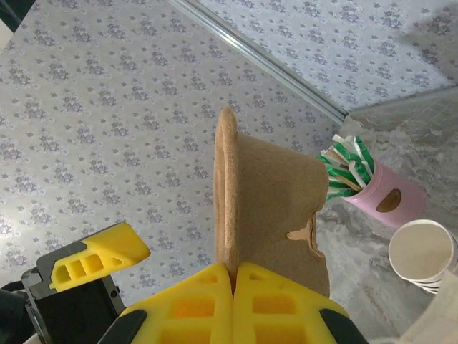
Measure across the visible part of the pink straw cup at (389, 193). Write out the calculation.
Real span ≈ 9.8 cm
Endpoints: (375, 217), (401, 176)
Apparent span = sqrt((401 - 375)^2 + (217 - 176)^2) = 49 px
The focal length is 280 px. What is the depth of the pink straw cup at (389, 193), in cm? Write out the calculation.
Depth = focal length * real span / apparent span = 280 * 9.8 / 49 = 56.0 cm
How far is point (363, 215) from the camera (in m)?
0.698
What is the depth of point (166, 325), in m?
0.058
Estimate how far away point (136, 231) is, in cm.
78.2
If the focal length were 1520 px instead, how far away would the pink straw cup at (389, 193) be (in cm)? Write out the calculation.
Depth = focal length * real span / apparent span = 1520 * 9.8 / 49 = 304.0 cm
